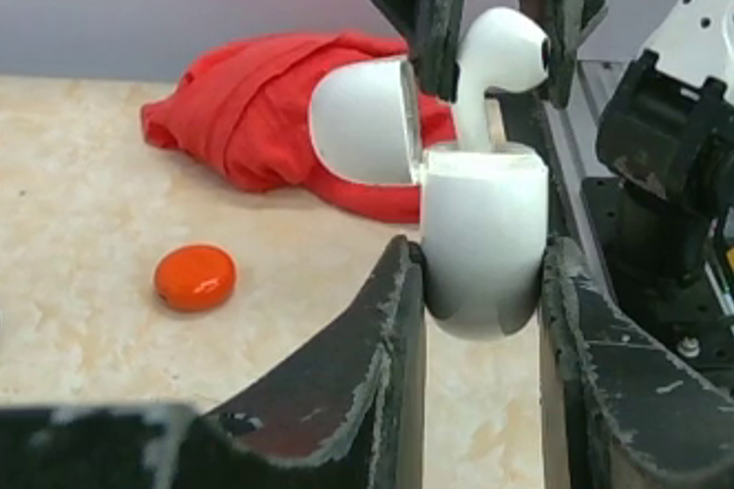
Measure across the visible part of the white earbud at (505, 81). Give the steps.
Physical span ~ 1.4 cm
Edge pixels: (458, 77), (538, 84)
Span in pixels = sqrt((538 - 458)**2 + (84 - 77)**2) = 80 px
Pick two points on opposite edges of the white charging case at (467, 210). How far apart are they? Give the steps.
Physical span ~ 4.7 cm
Edge pixels: (361, 61), (536, 306)
Span in pixels = sqrt((536 - 361)**2 + (306 - 61)**2) = 301 px
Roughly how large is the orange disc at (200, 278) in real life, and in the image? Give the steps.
Physical span ~ 4.7 cm
Edge pixels: (155, 278), (235, 278)
Span in pixels = 235 - 155 = 80 px
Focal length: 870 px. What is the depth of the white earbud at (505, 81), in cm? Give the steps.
Depth = focal length * physical span / span in pixels = 870 * 1.4 / 80 = 15.2 cm
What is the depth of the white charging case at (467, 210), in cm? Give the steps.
Depth = focal length * physical span / span in pixels = 870 * 4.7 / 301 = 13.6 cm
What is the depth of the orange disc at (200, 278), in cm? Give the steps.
Depth = focal length * physical span / span in pixels = 870 * 4.7 / 80 = 51.1 cm
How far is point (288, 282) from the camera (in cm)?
56.2
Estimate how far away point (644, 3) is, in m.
0.84
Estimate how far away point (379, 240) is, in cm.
60.7
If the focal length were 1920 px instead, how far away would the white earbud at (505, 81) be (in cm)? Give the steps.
Depth = focal length * physical span / span in pixels = 1920 * 1.4 / 80 = 33.6 cm
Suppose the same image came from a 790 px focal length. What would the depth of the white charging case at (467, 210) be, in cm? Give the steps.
Depth = focal length * physical span / span in pixels = 790 * 4.7 / 301 = 12.3 cm
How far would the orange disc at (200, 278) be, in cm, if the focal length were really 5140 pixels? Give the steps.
Depth = focal length * physical span / span in pixels = 5140 * 4.7 / 80 = 302.0 cm
